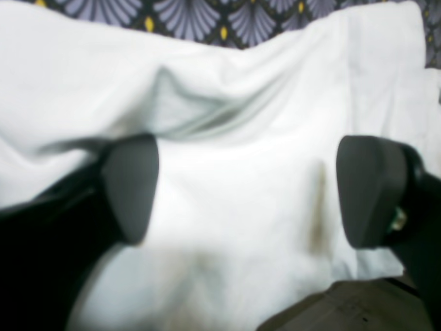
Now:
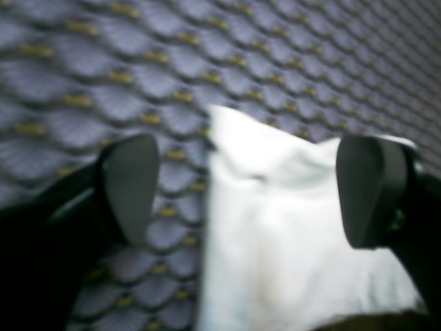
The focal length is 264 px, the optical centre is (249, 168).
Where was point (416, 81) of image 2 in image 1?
out of view
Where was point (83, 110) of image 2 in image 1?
out of view
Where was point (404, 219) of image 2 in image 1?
on the gripper
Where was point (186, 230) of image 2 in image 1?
hidden
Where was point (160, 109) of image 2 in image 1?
out of view
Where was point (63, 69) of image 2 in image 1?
out of view
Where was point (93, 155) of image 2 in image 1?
out of view
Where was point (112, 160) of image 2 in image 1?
on the gripper
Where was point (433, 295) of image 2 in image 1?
on the gripper
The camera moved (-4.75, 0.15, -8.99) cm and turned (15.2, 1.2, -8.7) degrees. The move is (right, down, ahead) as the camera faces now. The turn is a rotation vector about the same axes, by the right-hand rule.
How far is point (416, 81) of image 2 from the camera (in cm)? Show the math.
Match in image 1: out of view, so can't triangulate
Estimated depth ~ 37.4 cm
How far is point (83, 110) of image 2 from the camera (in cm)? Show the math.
Match in image 1: out of view, so can't triangulate
Estimated depth ~ 15.0 cm
